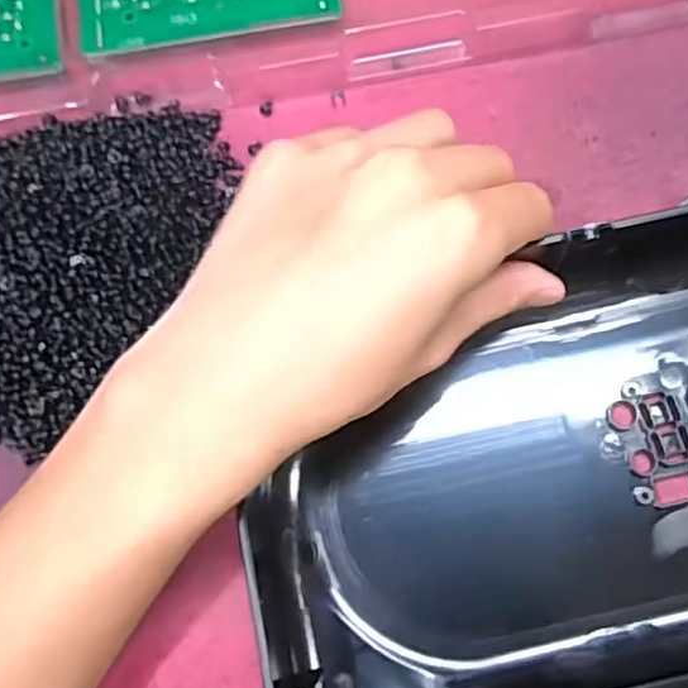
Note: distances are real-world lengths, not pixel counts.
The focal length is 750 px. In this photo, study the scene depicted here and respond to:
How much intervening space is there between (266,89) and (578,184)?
132 millimetres

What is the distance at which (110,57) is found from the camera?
306 millimetres

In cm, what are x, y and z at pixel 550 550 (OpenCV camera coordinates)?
(7.3, 7.3, 25.9)

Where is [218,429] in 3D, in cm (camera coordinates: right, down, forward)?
(-3.2, 2.2, 19.7)

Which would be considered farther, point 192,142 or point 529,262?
point 192,142

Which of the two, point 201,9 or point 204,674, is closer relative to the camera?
point 204,674

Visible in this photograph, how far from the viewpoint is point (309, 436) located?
0.689 feet

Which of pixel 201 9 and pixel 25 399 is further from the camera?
pixel 201 9

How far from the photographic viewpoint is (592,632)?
9.74 inches

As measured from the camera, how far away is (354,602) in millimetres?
256

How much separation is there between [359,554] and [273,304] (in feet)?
0.352

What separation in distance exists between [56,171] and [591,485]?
0.227 meters

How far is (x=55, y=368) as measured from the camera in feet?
0.893

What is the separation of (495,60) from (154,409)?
19.9 centimetres

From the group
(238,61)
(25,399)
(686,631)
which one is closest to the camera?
(686,631)

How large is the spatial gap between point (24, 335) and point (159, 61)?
0.401ft

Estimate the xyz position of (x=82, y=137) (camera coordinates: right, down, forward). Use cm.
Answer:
(-9.9, -8.0, 29.4)

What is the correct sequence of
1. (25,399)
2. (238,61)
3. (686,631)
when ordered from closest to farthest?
(686,631) < (25,399) < (238,61)

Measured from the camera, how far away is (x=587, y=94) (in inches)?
11.55

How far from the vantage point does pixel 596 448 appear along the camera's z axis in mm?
260

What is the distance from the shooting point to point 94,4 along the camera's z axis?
31.3 centimetres

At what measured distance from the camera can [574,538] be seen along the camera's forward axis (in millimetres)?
258

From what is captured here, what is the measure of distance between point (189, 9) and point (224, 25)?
17 millimetres
